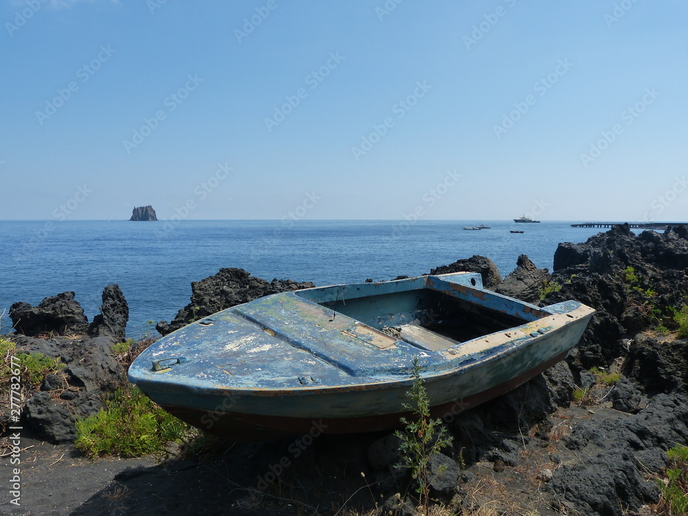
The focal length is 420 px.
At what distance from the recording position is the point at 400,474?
162 inches

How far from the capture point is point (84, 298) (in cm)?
2166

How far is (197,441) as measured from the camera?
16.3 ft

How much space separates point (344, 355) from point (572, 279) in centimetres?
1238

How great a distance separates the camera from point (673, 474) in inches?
174

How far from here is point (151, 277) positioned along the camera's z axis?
28.8 metres

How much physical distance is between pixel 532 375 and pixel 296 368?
3622 mm

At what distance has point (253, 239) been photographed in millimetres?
79312

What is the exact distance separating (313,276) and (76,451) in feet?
77.0

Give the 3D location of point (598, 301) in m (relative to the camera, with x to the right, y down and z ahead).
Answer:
(5.95, 1.02, 9.87)

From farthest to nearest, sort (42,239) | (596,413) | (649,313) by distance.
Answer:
1. (42,239)
2. (649,313)
3. (596,413)

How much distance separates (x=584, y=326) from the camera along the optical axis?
6.50 meters

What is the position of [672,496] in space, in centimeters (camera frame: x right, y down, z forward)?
(330, 239, 425)

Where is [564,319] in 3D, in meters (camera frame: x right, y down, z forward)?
(3.05, 0.85, 5.86)

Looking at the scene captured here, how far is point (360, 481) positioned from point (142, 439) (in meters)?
2.85

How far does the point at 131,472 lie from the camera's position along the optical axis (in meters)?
4.57

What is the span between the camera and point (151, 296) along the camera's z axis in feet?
72.9

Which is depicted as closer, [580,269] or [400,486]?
[400,486]

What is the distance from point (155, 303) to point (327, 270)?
1423 cm

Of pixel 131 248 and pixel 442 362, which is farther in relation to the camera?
pixel 131 248

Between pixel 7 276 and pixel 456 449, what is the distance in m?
33.1

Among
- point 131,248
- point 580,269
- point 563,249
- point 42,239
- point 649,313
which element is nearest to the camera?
point 649,313
